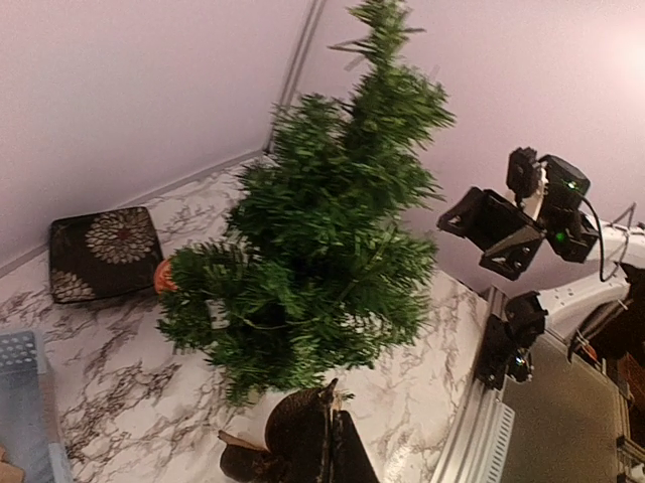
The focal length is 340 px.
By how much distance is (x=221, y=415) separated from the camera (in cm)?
38.8

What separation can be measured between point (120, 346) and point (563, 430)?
0.832 meters

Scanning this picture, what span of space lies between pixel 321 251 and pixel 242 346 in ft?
0.357

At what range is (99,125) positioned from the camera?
1.502ft

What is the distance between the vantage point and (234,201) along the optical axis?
713 millimetres

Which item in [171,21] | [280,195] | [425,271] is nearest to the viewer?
[280,195]

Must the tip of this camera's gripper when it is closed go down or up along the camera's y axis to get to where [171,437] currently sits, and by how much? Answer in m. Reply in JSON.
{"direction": "down", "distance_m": 0.179}

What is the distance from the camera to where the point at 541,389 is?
1.952 feet

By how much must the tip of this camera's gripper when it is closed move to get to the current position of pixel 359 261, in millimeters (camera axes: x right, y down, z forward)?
(19, -45, 129)

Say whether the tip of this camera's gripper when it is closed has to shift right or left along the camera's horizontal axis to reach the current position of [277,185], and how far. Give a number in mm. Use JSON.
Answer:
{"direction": "left", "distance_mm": 32}

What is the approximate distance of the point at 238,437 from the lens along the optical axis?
37.5 centimetres

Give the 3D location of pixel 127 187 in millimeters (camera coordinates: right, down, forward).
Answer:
(-404, -122, 594)

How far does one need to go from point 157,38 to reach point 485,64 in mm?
640

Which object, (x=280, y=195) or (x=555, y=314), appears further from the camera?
(x=555, y=314)

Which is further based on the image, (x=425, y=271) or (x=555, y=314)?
(x=555, y=314)

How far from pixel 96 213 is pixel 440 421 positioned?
0.695 meters

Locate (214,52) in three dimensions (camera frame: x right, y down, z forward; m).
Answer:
(-0.229, -0.390, 0.576)

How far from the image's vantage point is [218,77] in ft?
2.078

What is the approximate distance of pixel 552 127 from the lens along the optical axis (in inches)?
22.89

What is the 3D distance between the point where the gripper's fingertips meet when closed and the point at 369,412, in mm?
417

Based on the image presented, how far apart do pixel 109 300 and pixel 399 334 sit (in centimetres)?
43.4

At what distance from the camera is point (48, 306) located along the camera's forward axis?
0.388 m

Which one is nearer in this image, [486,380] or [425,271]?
[425,271]

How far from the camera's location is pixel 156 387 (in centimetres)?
38.1

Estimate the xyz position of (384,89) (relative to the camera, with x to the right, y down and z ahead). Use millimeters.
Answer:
(31, -90, 176)

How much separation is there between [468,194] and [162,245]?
498mm

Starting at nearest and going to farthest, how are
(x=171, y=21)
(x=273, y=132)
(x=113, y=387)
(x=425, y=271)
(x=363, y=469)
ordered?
(x=363, y=469) < (x=425, y=271) < (x=113, y=387) < (x=171, y=21) < (x=273, y=132)
